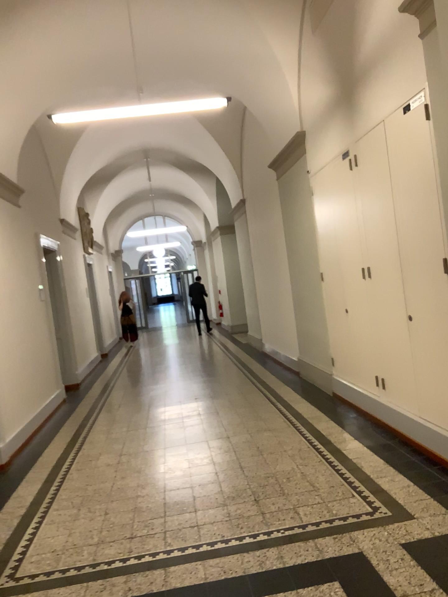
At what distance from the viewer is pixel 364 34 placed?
12.7ft

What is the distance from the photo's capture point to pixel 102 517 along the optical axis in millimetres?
3312

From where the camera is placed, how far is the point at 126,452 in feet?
15.0

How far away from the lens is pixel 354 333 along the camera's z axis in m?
4.90

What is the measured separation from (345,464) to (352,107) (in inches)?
114

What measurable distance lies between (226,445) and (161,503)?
112 cm

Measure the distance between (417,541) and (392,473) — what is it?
846 mm

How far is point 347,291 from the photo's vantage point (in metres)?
4.95

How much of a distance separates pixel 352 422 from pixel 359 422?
62mm

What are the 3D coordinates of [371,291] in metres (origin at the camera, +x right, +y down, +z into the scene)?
(1.27, -0.05, 4.40)

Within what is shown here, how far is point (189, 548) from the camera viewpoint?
2.81 metres

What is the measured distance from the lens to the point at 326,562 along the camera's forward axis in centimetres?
249

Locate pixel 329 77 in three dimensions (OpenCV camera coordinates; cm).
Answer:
(95, -201, 461)

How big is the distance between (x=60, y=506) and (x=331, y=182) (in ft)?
12.2

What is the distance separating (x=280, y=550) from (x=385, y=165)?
2.75 meters

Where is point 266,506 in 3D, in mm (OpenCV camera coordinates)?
(260, 1324, 3186)

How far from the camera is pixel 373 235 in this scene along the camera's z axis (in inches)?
165

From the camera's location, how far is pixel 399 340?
393 centimetres
